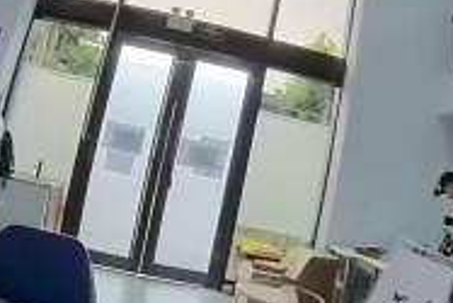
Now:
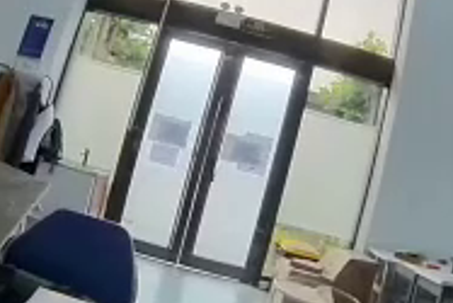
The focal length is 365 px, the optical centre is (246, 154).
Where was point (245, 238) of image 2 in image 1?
[206, 243]
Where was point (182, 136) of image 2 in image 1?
[137, 143]
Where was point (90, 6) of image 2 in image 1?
[39, 13]
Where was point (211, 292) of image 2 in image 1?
[176, 299]
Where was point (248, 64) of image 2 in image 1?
[201, 67]
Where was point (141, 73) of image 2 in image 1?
[93, 81]
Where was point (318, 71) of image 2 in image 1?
[271, 73]
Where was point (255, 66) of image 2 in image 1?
[208, 70]
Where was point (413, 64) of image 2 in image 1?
[363, 62]
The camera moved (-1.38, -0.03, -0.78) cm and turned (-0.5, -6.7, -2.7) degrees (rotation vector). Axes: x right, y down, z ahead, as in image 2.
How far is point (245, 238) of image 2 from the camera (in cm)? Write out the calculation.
Same point in image 1: (206, 243)
Lens distortion: small
With the camera's turn undone = (206, 243) rotated by (0.5, 6.7, 2.7) degrees = (245, 238)
Parallax in x = 245 − 245 = 0 px, too small to triangulate
Estimated depth ≈ 382.3 cm
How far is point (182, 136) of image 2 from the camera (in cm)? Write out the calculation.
Same point in image 1: (137, 143)
Lens distortion: small
With the camera's turn undone = (137, 143) rotated by (0.5, 6.7, 2.7) degrees = (183, 136)
Parallax in x = 183 − 182 = 1 px, too small to triangulate
Estimated depth ≈ 384.4 cm
